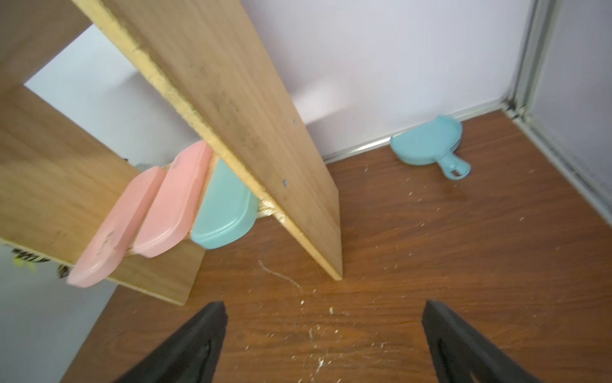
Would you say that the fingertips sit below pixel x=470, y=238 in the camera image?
Yes.
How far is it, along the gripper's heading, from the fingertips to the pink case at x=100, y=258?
Still 16.7 centimetres.
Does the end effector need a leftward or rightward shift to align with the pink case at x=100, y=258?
For the pink case at x=100, y=258, it's left.
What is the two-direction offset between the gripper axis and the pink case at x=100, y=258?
The gripper should go 31.0 centimetres left and 12.5 centimetres down.
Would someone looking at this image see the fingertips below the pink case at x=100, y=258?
Yes.
